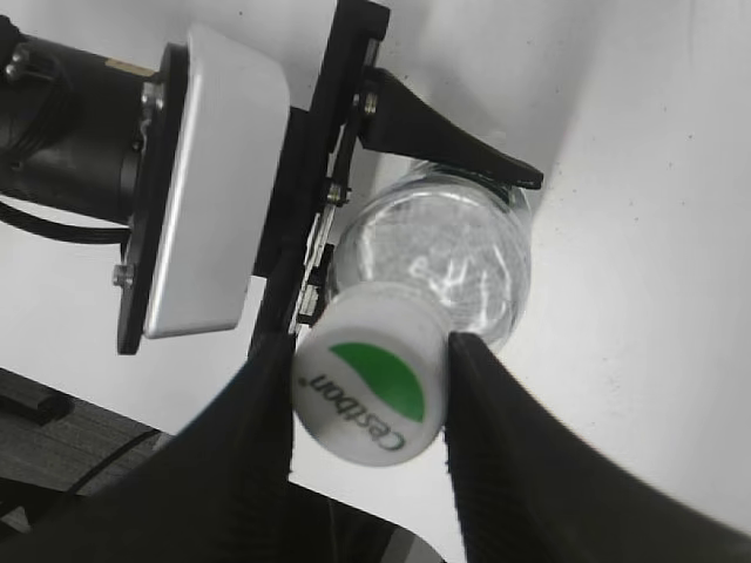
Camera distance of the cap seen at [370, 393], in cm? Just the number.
10.5
